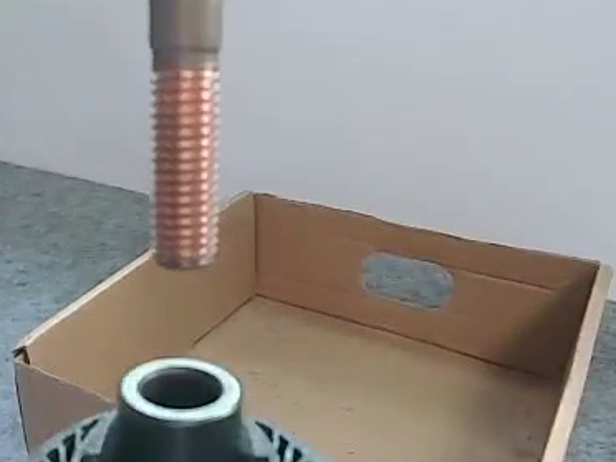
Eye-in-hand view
Operator: Is the distance from the camera to the point at 330,219 greater than the distance to the point at 73,335?
Robot: yep
Operator: How long would a straight line from the point at 265,322 to the box at 421,429 be?
Robot: about 0.120 m
Operator: Hey, which is nearer the camera, the box at 421,429 or the point at 414,156?
Robot: the box at 421,429
